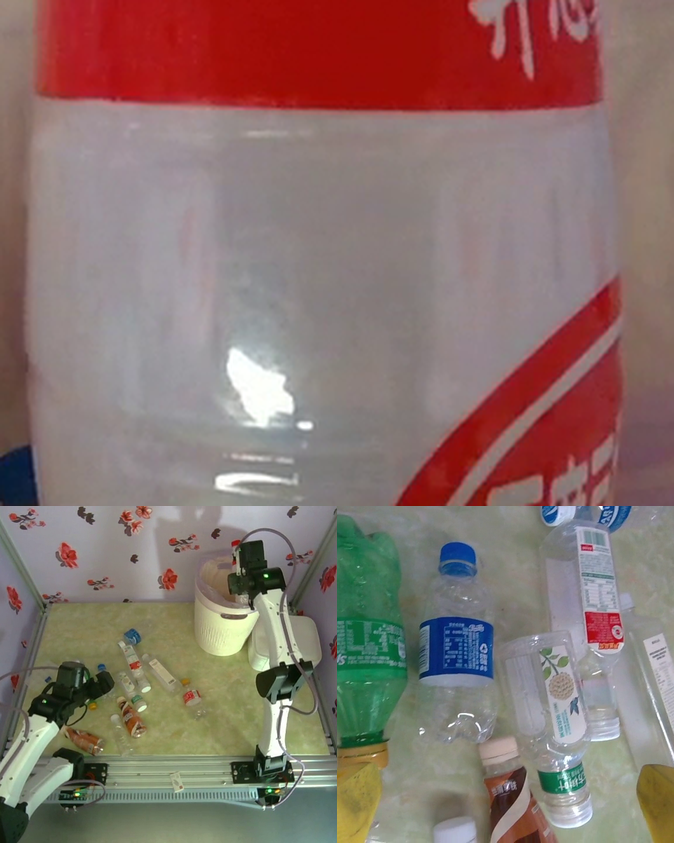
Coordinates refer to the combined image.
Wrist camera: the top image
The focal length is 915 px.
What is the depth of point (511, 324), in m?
0.065
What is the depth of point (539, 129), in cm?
6.6
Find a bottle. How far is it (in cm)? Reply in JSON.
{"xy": [310, 324], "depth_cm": 6.2}
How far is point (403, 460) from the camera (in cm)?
6.3
